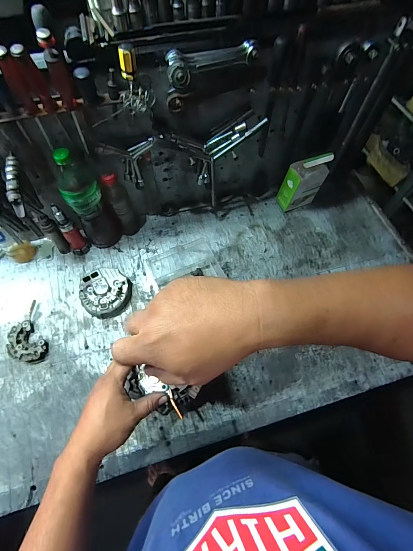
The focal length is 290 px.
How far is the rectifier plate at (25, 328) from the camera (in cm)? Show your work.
Edges: (34, 300), (34, 363)
Actual span ≈ 14.0 cm
Span in the image = 363 - 300 = 63 px
Depth = focal length * actual span / span in the image = 290 * 14.0 / 63 = 64.4 cm
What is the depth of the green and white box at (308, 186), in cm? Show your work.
Edges: (317, 155), (285, 212)
Actual span ≈ 17.1 cm
Span in the image = sqrt((317 - 285)^2 + (212 - 155)^2) = 65 px
Depth = focal length * actual span / span in the image = 290 * 17.1 / 65 = 76.3 cm
